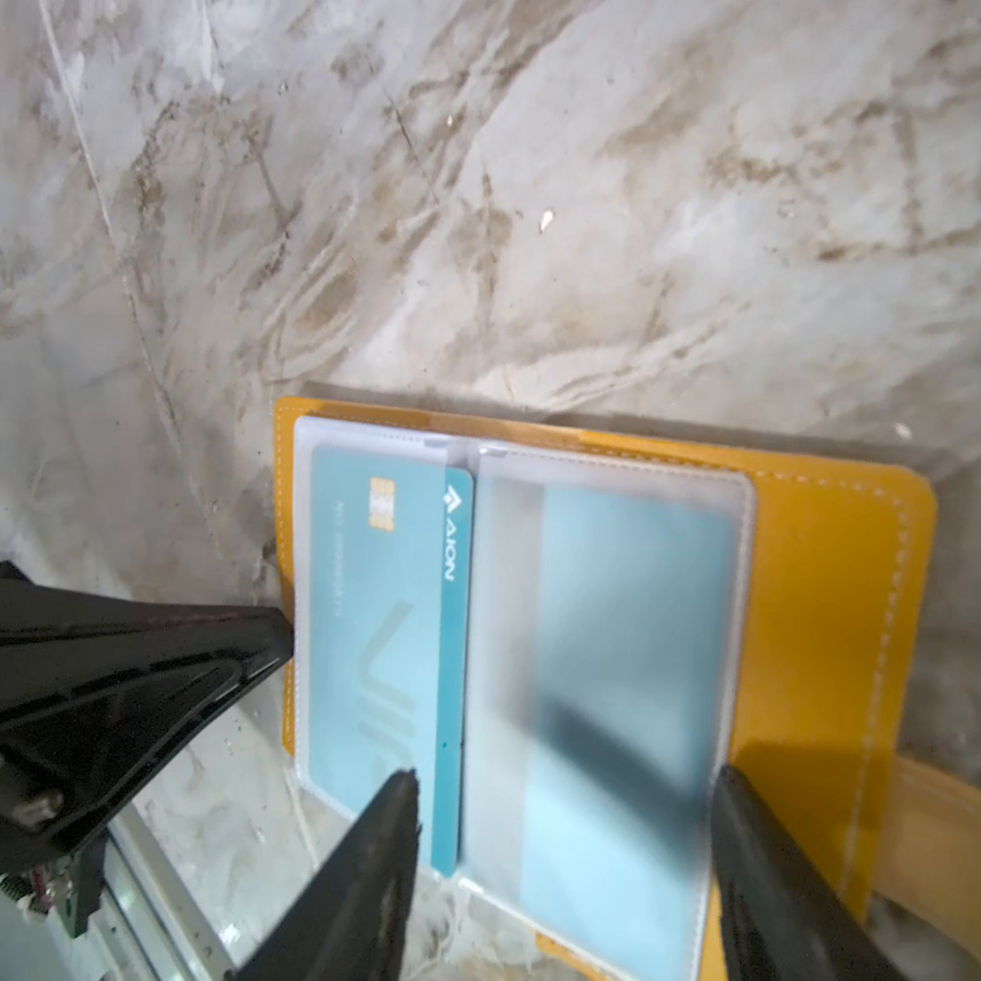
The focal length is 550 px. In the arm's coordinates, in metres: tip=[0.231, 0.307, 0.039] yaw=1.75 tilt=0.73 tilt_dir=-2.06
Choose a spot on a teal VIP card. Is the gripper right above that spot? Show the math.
Teal VIP card: at (376, 638)
Where the gripper would land: (590, 769)
Error right in the picture ≈ -0.056 m
Error up in the picture ≈ 0.015 m
Picture right, in the arm's axes = (cos(yaw), sin(yaw)) = (cos(1.75), sin(1.75)) = (-0.178, 0.984)
Picture up, in the arm's axes = (-sin(yaw), cos(yaw)) = (-0.984, -0.178)
Move = error right × picture right + error up × picture up = -0.056 × (-0.178, 0.984) + 0.015 × (-0.984, -0.178) = (-0.005, -0.058) m
New position = tip + move = (0.231, 0.307) + (-0.005, -0.058) = (0.226, 0.249) m
Distance to move = √((-0.005)² + (-0.058)²) = 0.058 m
Lined up (within 0.02 m)? 0.058 ≥ 0.02, so no
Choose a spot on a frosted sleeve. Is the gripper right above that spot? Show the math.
Frosted sleeve: at (598, 638)
Where the gripper would land: (590, 769)
Error right in the picture ≈ 0.001 m
Error up in the picture ≈ 0.024 m
Picture right, in the arm's axes = (cos(yaw), sin(yaw)) = (cos(1.75), sin(1.75)) = (-0.178, 0.984)
Picture up, in the arm's axes = (-sin(yaw), cos(yaw)) = (-0.984, -0.178)
Move = error right × picture right + error up × picture up = 0.001 × (-0.178, 0.984) + 0.024 × (-0.984, -0.178) = (-0.024, -0.003) m
New position = tip + move = (0.231, 0.307) + (-0.024, -0.003) = (0.207, 0.304) m
Distance to move = √((-0.024)² + (-0.003)²) = 0.024 m
Lined up (within 0.02 m)? 0.024 ≥ 0.02, so no
